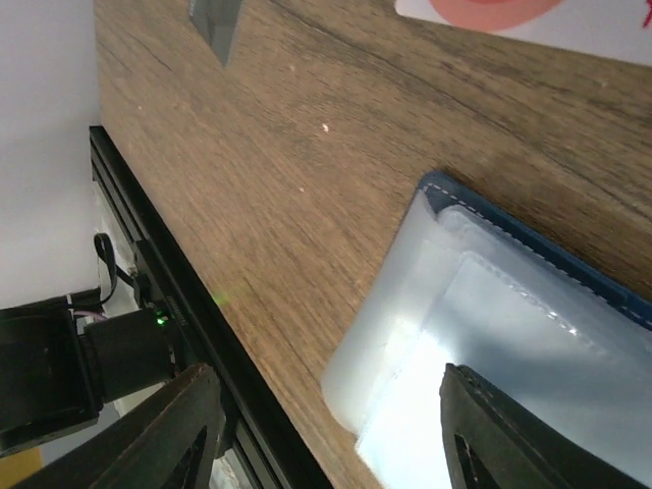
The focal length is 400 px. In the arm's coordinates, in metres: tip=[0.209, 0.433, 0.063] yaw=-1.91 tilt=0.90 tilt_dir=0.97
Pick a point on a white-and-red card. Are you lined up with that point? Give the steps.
White-and-red card: at (603, 28)
Spot straight below the gripper: (410, 349)
Gap right in the picture ≈ 0.032 m
Gap up in the picture ≈ 0.079 m
Picture right, in the arm's axes = (cos(yaw), sin(yaw)) = (cos(-1.91), sin(-1.91)) = (-0.333, -0.943)
Picture up, in the arm's axes = (-sin(yaw), cos(yaw)) = (0.943, -0.333)
Move = gap right × picture right + gap up × picture up = 0.032 × (-0.333, -0.943) + 0.079 × (0.943, -0.333) = (0.064, -0.056) m
Target = tip + move = (0.209, 0.433) + (0.064, -0.056) = (0.273, 0.377) m
Length of the move = √(0.064² + (-0.056)²) = 0.085 m
Lined up (within 0.02 m)? 0.085 ≥ 0.02, so no
